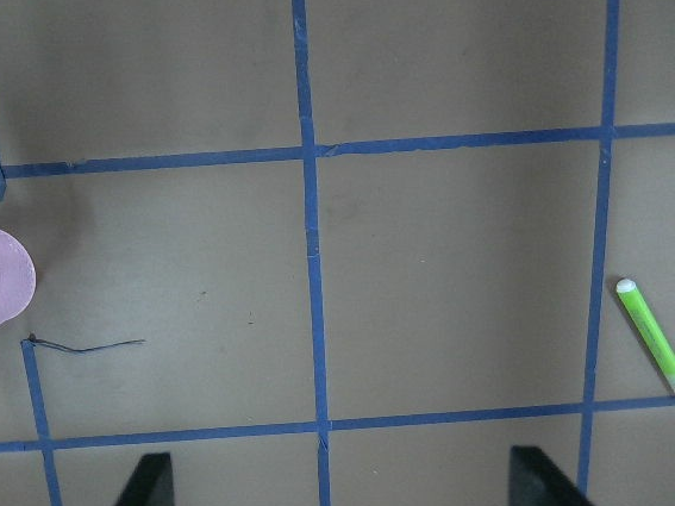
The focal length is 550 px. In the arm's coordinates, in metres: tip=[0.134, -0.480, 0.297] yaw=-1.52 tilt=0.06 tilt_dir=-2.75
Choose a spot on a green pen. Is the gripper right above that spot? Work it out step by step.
Green pen: pixel (629, 292)
Spot straight below the gripper: (304, 272)
Error right in the image ≈ 0.268 m
Error up in the image ≈ -0.021 m
Image right, in the arm's axes = (cos(yaw), sin(yaw)) = (cos(-1.52), sin(-1.52)) = (0.051, -0.999)
Image up, in the arm's axes = (-sin(yaw), cos(yaw)) = (0.999, 0.051)
Move = error right · image right + error up · image up = 0.268 · (0.051, -0.999) + (-0.021) · (0.999, 0.051) = (-0.007, -0.269) m
New position = tip + move = (0.134, -0.480) + (-0.007, -0.269) = (0.127, -0.749) m
Distance to move = √((-0.007)² + (-0.269)²) = 0.269 m
Lined up (within 0.02 m)? 0.269 ≥ 0.02, so no
